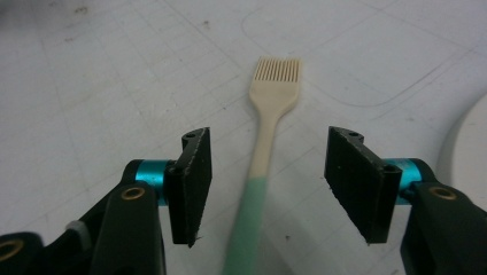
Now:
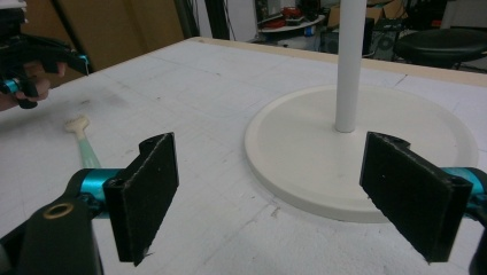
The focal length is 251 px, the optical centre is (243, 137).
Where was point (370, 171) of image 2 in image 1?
on the gripper
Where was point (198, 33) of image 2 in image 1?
out of view
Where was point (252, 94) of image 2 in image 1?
[408, 49]
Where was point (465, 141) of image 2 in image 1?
out of view
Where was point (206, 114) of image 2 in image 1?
[311, 86]
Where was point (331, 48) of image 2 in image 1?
out of view
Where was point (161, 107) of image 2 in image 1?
[213, 47]
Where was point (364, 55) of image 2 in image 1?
out of view
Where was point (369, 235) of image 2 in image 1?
out of view
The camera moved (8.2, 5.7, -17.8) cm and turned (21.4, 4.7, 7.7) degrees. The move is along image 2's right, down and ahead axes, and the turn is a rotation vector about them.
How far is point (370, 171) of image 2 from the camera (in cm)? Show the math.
Match in image 1: it moves with the camera, so can't triangulate
Depth ≈ 9.5 cm
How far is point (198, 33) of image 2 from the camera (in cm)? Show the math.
Match in image 1: out of view, so can't triangulate
Depth ≈ 160.0 cm
